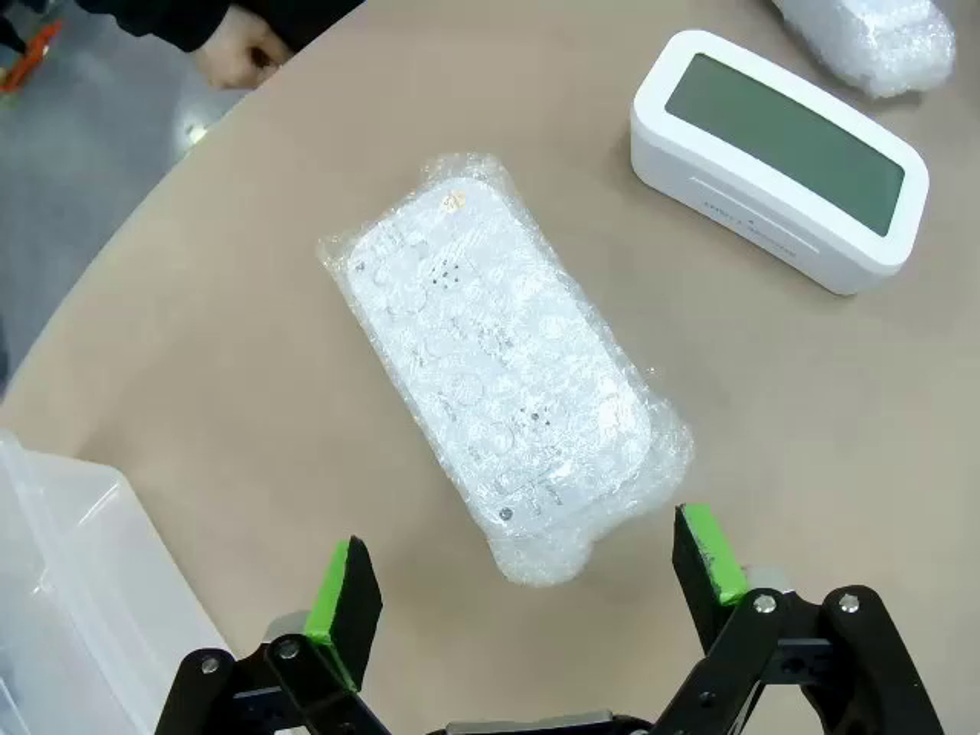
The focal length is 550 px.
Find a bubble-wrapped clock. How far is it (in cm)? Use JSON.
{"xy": [499, 369], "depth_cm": 19.8}
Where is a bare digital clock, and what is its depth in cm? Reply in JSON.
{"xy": [780, 152], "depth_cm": 19.5}
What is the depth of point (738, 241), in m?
0.238
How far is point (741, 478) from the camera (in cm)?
22.7
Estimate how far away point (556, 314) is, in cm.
19.8
